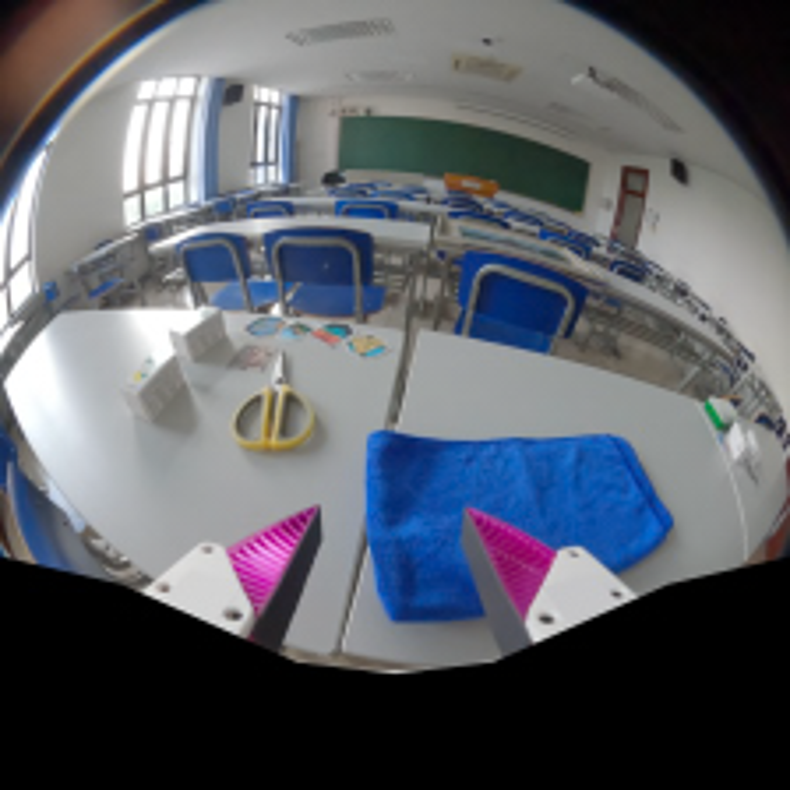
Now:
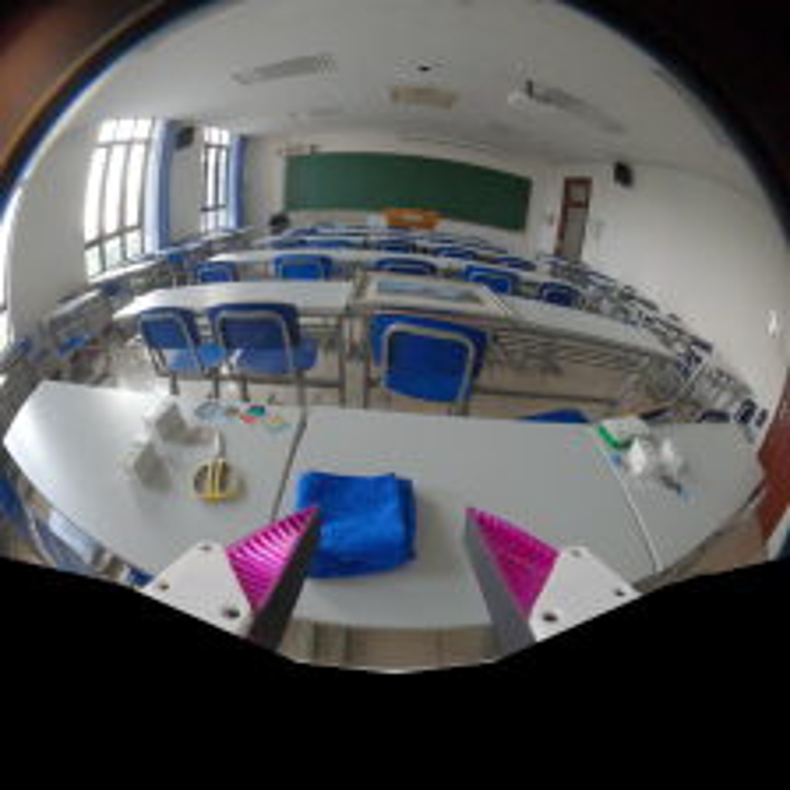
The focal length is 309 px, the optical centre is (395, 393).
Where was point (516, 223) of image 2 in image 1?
[574, 204]
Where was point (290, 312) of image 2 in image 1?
[365, 241]
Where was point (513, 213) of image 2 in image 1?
[571, 193]
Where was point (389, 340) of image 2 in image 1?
[481, 282]
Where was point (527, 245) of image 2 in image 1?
[584, 226]
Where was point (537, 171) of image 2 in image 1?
[596, 155]
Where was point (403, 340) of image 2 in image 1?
[496, 284]
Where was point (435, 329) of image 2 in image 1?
[534, 276]
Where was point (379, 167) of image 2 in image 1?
[437, 133]
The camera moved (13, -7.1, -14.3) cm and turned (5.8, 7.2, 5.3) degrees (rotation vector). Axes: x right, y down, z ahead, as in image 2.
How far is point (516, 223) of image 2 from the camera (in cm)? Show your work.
Match in image 1: (574, 204)
Lens distortion: too large to triangulate
Depth by eye ≈ 641.0 cm
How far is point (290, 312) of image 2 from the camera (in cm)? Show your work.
Match in image 1: (365, 241)
Lens distortion: too large to triangulate
Depth by eye ≈ 102.0 cm
